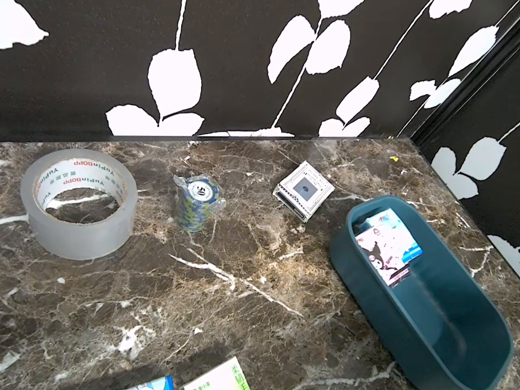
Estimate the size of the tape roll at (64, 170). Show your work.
Physical size ≈ 10.8 cm
Edge pixels: (78, 148), (78, 259)
Apparent size = 259 - 148 = 111 px
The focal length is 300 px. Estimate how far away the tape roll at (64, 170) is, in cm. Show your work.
Depth = focal length * physical size / apparent size = 300 * 10.8 / 111 = 29.2 cm
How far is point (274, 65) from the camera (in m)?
0.45
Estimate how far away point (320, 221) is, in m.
0.47
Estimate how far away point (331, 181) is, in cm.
53.4
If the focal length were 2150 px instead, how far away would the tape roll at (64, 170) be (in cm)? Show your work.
Depth = focal length * physical size / apparent size = 2150 * 10.8 / 111 = 209.2 cm
